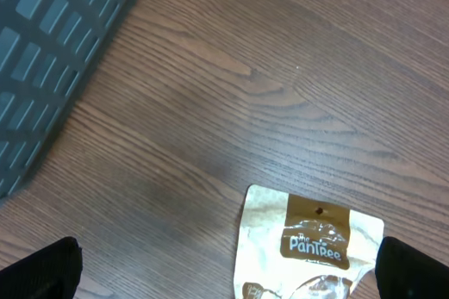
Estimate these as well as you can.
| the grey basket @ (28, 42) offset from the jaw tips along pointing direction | 0.11m |
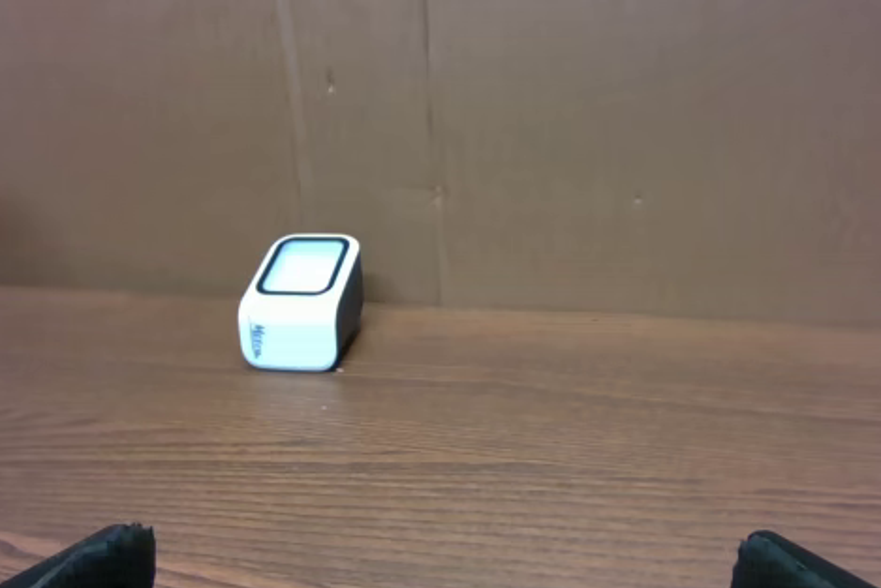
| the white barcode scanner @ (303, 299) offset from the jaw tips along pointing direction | 0.41m |
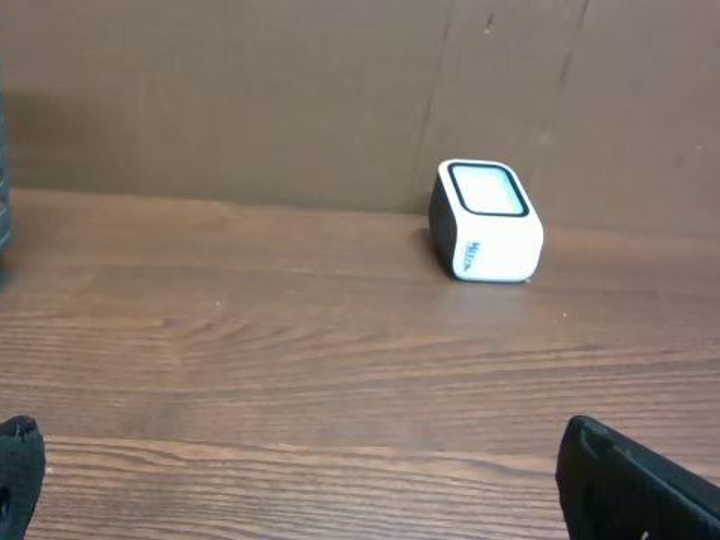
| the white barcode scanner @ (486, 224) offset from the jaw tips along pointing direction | 0.37m |
